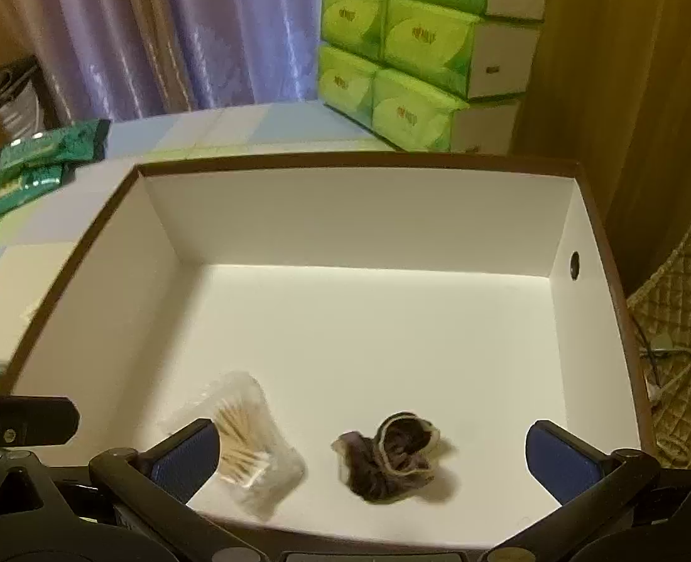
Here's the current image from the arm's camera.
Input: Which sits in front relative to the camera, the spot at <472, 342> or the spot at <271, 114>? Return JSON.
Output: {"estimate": "spot at <472, 342>"}
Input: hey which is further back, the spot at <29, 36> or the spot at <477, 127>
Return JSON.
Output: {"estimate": "spot at <29, 36>"}
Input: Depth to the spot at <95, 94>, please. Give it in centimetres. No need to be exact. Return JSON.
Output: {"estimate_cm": 146}
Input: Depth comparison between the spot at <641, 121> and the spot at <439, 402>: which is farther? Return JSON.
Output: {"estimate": "spot at <641, 121>"}
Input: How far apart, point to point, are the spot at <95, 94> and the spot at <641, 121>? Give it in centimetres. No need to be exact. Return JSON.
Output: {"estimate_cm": 168}
